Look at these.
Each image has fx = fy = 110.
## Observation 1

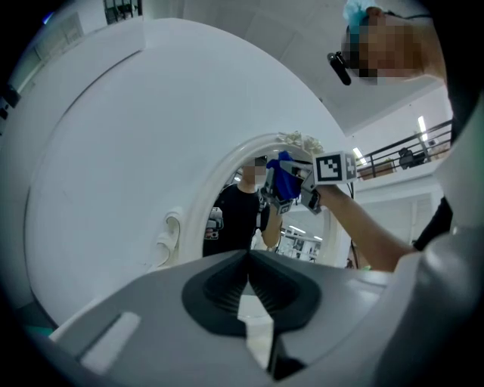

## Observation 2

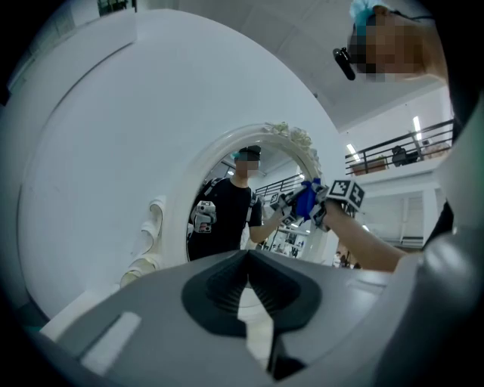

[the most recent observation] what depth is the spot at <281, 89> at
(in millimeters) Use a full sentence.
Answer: From the look of it, the spot at <281, 89> is 458 millimeters from the camera.
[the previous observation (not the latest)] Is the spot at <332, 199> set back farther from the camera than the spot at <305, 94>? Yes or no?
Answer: No
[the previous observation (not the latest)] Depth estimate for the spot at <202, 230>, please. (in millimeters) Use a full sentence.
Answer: The photo places the spot at <202, 230> at a depth of 242 millimeters.
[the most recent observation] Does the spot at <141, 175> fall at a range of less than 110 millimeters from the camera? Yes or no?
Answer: No
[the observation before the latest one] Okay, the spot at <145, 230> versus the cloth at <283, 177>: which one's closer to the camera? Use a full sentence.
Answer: Of the spot at <145, 230> and the cloth at <283, 177>, the shallower in depth is the spot at <145, 230>.
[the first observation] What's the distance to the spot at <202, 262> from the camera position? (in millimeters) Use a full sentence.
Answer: The depth of the spot at <202, 262> is 76 millimeters.
